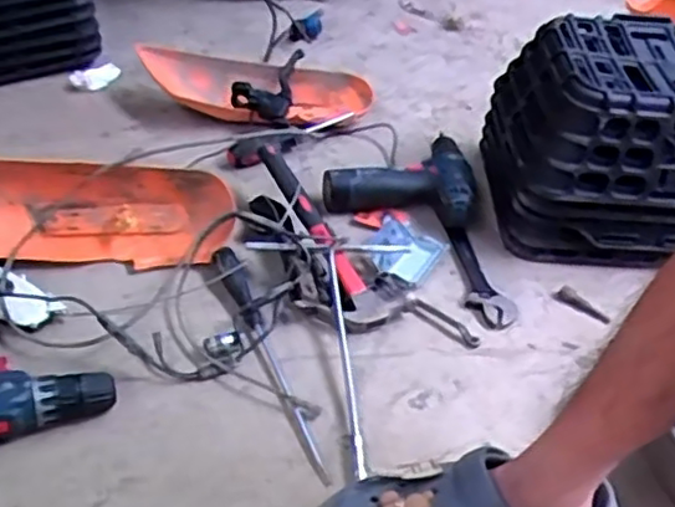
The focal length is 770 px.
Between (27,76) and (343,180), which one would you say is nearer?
(343,180)

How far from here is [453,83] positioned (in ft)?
4.20

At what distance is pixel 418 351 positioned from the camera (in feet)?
2.67

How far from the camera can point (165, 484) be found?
2.172 ft

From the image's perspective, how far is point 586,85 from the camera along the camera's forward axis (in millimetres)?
863

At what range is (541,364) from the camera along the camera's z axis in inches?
32.03

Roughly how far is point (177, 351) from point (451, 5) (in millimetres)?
1024

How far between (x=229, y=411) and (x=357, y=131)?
52.8 cm

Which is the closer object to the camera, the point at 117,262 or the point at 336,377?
the point at 336,377

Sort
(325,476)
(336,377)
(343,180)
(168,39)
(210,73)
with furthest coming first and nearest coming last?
(168,39) → (210,73) → (343,180) → (336,377) → (325,476)

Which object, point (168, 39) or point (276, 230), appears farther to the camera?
point (168, 39)

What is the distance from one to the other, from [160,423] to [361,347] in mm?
220

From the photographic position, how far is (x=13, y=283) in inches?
30.86

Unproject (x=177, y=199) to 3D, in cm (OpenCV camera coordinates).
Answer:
(-18.2, -6.1, 87.9)

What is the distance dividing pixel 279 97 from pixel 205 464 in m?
0.58

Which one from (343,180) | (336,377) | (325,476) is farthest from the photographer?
(343,180)

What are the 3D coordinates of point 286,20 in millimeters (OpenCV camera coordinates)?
(-85, -386, 1296)

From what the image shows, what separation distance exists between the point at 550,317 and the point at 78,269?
0.52m

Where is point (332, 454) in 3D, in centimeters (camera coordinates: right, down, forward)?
(-0.5, 18.3, 69.9)

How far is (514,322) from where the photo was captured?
848 mm

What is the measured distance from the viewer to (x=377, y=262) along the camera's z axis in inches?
35.20

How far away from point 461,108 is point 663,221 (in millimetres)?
410

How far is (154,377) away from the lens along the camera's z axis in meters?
0.74
